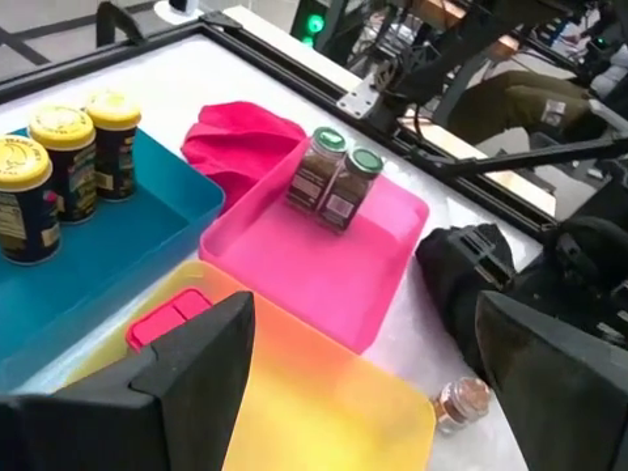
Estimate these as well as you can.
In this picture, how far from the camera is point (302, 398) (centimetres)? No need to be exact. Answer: The depth is 40 cm.
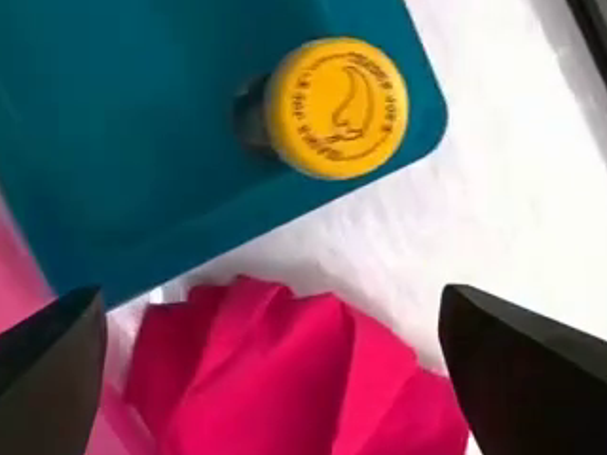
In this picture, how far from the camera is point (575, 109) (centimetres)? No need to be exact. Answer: The depth is 36 cm.
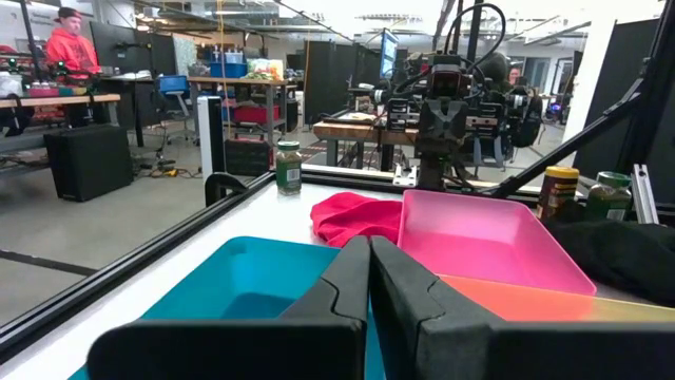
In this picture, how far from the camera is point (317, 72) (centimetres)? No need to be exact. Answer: The depth is 357 cm.
